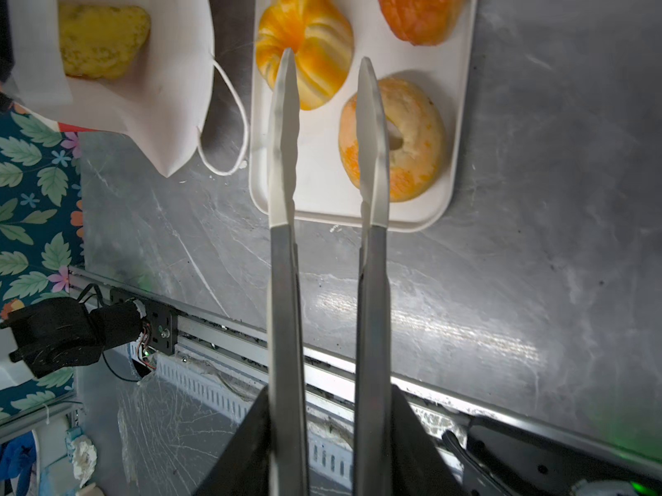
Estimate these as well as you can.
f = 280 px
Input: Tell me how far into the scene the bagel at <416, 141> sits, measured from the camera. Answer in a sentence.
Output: Its depth is about 205 mm.
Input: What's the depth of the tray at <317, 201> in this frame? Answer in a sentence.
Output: I'd estimate 291 mm.
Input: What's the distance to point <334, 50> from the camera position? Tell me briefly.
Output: 236 mm.
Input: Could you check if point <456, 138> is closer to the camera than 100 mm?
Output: no
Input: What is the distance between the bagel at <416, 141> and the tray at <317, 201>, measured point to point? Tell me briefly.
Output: Around 118 mm, point to point.
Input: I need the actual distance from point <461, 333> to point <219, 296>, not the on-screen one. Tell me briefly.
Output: Close to 302 mm.
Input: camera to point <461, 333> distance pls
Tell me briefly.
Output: About 235 mm from the camera.
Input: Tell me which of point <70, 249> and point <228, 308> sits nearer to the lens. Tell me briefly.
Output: Closer: point <228, 308>
